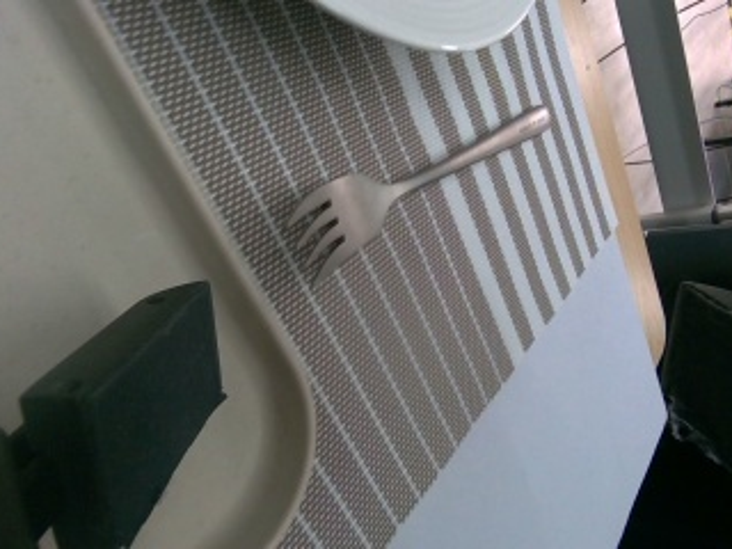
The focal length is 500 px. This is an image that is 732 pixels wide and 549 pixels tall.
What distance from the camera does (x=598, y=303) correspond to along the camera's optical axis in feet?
0.95

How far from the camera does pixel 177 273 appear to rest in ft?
0.40

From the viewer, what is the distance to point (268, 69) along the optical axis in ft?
0.47

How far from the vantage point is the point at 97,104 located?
110mm

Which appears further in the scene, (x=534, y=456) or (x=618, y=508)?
(x=618, y=508)

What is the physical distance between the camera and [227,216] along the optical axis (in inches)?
5.28

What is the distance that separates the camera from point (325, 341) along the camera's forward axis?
0.15m

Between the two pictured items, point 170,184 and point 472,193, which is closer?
point 170,184

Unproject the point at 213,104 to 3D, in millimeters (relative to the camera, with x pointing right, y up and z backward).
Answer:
(-40, 45, -132)

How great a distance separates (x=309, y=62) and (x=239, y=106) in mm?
31

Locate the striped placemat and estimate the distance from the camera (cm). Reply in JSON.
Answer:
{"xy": [449, 298], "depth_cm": 19.6}

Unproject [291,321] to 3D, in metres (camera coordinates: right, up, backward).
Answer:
(-0.021, -0.014, -0.147)

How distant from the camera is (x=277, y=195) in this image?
145 mm

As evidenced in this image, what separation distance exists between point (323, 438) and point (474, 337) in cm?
8.2

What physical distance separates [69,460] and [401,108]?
15.4 centimetres

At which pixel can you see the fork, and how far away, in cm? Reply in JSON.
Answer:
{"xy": [392, 195], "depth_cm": 17.3}

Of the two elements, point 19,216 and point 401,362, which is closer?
point 19,216

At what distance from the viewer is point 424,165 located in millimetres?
188

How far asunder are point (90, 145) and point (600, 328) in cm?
27.5
